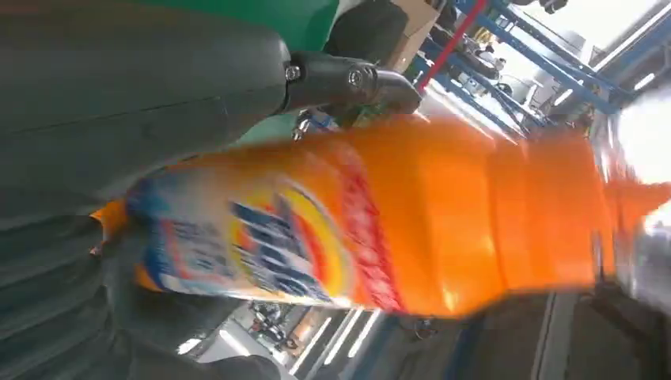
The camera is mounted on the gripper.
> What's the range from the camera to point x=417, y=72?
Approx. 236.4 cm.
